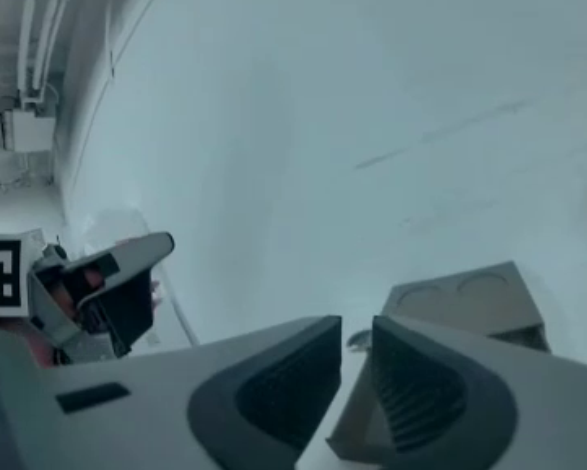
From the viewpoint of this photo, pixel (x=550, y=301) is 29.4 cm away.
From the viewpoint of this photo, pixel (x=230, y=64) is 56.1 cm away.
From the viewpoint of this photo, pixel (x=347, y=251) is 51.5 cm away.
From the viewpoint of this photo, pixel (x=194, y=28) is 61.7 cm away.
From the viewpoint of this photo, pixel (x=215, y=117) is 64.1 cm away.
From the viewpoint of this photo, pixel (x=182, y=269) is 99.3 cm away.
